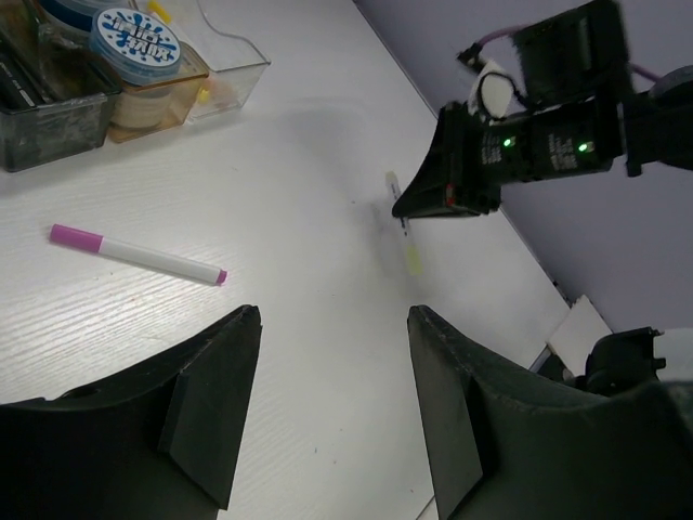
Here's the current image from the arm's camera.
**What distance is there between the magenta-capped pen seen at x=135, y=252 and the yellow-capped pen seen at x=409, y=244?
[A] 12.1 in
[B] 21.8 in
[C] 6.7 in
[D] 3.7 in**
[A]

**What's nearer the camera in this picture, the yellow-capped pen seen at x=409, y=244 or the magenta-capped pen seen at x=135, y=252?
[A] the yellow-capped pen
[B] the magenta-capped pen**
[B]

**If I'm looking through this camera, how far away is the surface at x=348, y=24?
[A] 112.3 in
[B] 27.6 in
[C] 55.7 in
[D] 226.8 in**
[B]

**Which is nearer in depth, the surface at x=352, y=332 or the surface at x=85, y=268?
[A] the surface at x=352, y=332
[B] the surface at x=85, y=268**
[B]

**What's the depth to the surface at x=78, y=158?
[A] 12.8 in
[B] 6.1 in
[C] 56.7 in
[D] 27.0 in**
[A]

